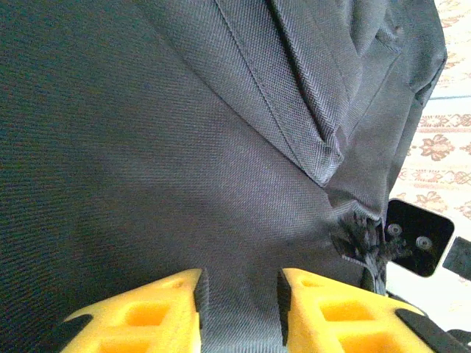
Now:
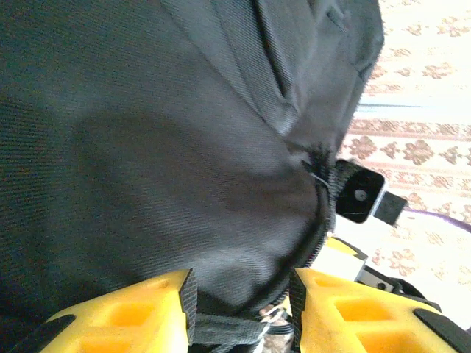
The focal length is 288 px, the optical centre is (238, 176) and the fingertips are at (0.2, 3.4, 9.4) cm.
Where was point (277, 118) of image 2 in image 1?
[317, 164]
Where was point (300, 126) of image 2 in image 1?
[345, 168]
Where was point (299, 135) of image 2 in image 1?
[344, 178]
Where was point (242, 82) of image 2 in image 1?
[276, 131]
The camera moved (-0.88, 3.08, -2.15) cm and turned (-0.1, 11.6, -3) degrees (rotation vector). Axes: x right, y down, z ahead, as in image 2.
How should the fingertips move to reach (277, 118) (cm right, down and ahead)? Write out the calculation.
In image 1: (317, 164)
Lens distortion: small
With the camera's turn undone = (317, 164) rotated by (0.1, -11.6, 3) degrees = (257, 166)
Shift in y = 166 − 118 = 48 px
Pixels from centre = 166 − 176 = -10 px
Depth = (focal length × move down − pixels from centre × move ahead) / shift = (288 × 3.08 − (-10) × (-2.15)) / 48 = (887.04 − 21.5) / 48 = 865.54 / 48 = 18.0 cm
Right of the camera = (x − centre x) × depth / focal length = (277 − 238) × 18.0 / 288 = 2.4 cm
Down from the camera = (y − centre y) × depth / focal length = (118 − 176) × 18.0 / 288 = -3.6 cm
From the fingertips = (right, down, depth) − fingertips = (2.4, -3.6, 18.0) − (0.2, 3.4, 9.4) = (2.2, -7.0, 8.6) cm
Would closing now pinch that exact spot? no
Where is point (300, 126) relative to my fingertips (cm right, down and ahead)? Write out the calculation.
In image 1: (345, 168)
Lens distortion: small
With the camera's turn undone = (345, 168) rotated by (0.1, -11.6, 3) degrees = (283, 172)
Shift in y = 172 − 126 = 46 px
Pixels from centre = 172 − 176 = -4 px
Depth = (focal length × move down − pixels from centre × move ahead) / shift = (288 × 3.08 − (-4) × (-2.15)) / 46 = (887.04 − 8.6) / 46 = 878.44 / 46 = 19.1 cm
Right of the camera = (x − centre x) × depth / focal length = (300 − 238) × 19.1 / 288 = 4.1 cm
Down from the camera = (y − centre y) × depth / focal length = (126 − 176) × 19.1 / 288 = -3.3 cm
From the fingertips = (right, down, depth) − fingertips = (4.1, -3.3, 19.1) − (0.2, 3.4, 9.4) = (3.9, -6.7, 9.7) cm
Would closing now pinch that exact spot? no
